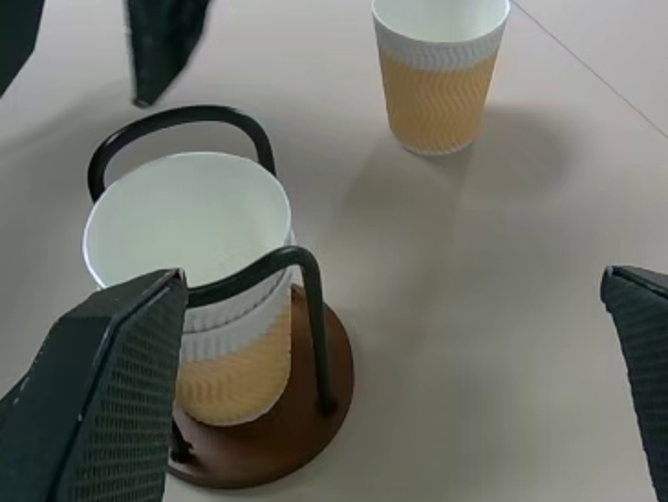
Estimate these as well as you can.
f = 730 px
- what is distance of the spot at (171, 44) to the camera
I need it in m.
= 0.223
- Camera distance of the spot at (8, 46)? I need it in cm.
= 25.4
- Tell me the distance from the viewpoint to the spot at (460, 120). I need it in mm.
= 413
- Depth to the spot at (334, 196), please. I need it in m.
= 0.407
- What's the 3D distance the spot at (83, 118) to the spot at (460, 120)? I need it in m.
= 0.240
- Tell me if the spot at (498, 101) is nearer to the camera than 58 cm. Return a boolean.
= true
